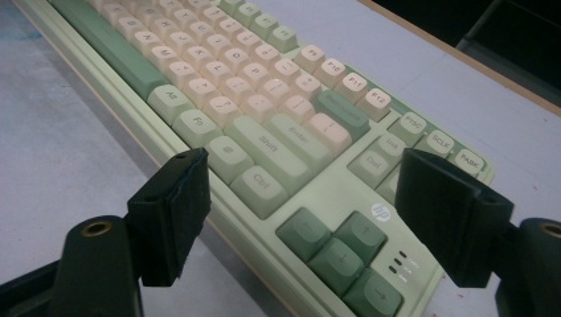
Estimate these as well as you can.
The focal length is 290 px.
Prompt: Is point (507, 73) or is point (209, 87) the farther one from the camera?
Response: Point (507, 73).

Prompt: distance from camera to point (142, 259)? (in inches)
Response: 2.6 inches.

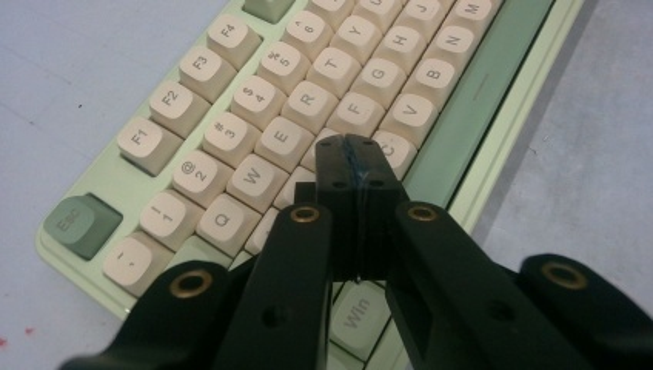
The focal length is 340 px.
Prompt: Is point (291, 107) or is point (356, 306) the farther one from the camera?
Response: Point (291, 107).

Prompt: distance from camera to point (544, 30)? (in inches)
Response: 5.6 inches.

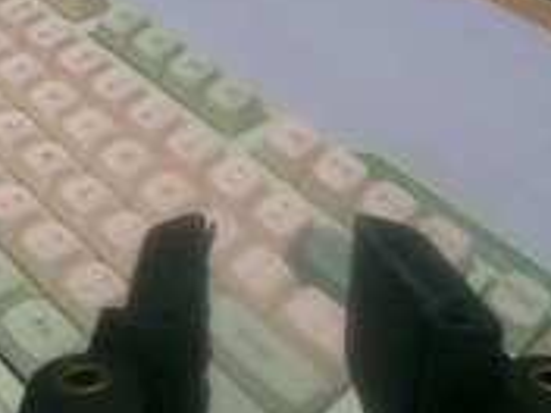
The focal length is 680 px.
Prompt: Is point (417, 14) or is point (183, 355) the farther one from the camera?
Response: Point (417, 14).

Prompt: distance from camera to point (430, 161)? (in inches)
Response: 11.7 inches.

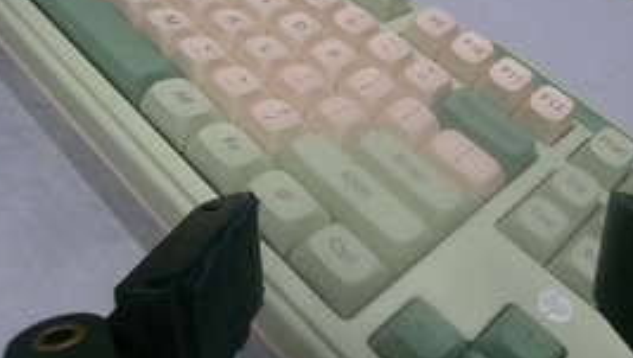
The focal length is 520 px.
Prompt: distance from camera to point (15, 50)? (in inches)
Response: 7.8 inches.

